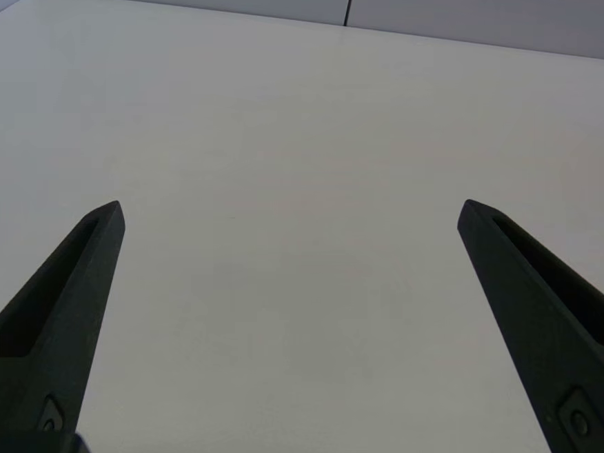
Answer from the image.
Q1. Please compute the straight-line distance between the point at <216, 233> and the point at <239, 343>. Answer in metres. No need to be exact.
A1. 0.08 m

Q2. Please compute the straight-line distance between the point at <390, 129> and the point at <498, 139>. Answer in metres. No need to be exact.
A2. 0.10 m

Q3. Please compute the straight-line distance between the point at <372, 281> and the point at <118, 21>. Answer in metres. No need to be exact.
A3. 0.46 m

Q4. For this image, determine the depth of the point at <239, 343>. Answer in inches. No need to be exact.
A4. 8 in

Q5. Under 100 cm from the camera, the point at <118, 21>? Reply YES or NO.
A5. YES

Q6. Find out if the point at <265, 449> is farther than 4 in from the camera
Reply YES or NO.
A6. YES

